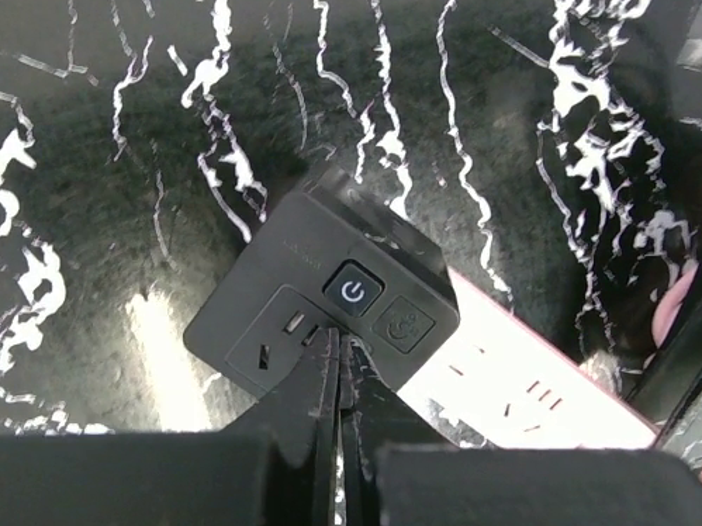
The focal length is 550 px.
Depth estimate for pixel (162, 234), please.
About 22.6 centimeters.
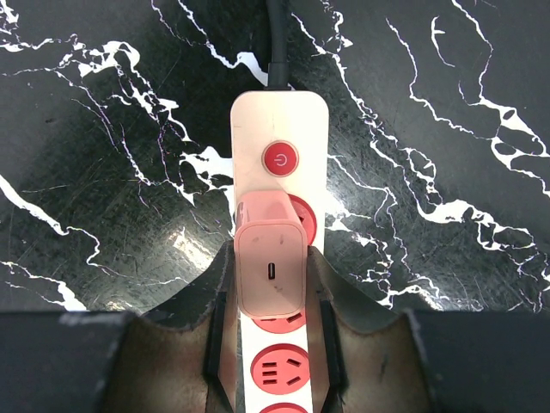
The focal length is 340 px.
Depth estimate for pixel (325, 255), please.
About 21.1 centimeters.
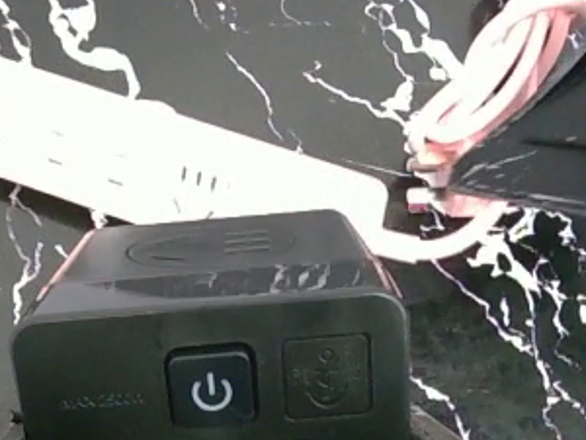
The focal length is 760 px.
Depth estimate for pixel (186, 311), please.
About 11.0 centimeters.
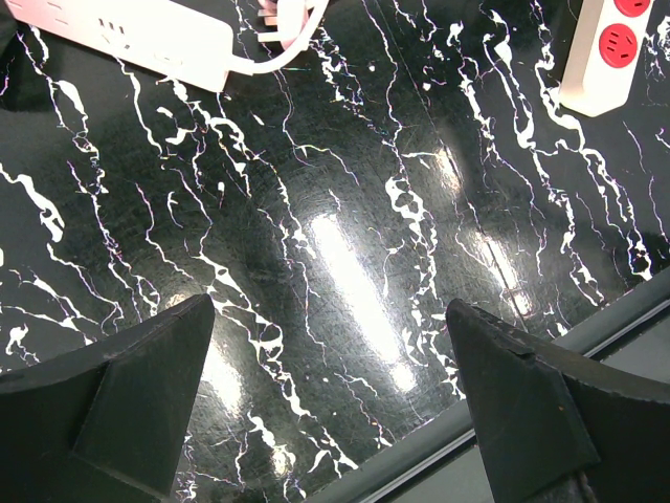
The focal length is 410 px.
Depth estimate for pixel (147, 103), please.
About 30.1 centimeters.
